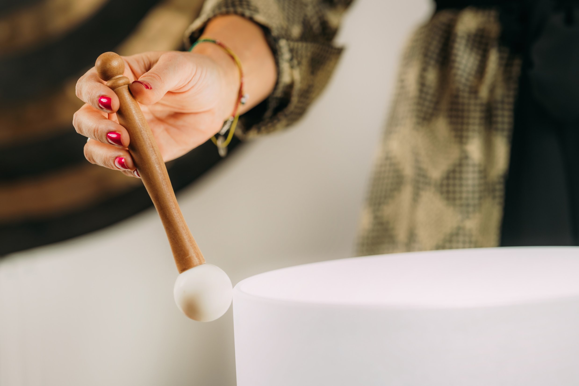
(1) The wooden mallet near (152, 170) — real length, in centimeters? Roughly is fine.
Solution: The length of the wooden mallet near (152, 170) is about 23 cm.
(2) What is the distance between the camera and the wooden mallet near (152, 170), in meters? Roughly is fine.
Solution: Relative to the camera, the wooden mallet near (152, 170) sits at a depth of 0.45 m.
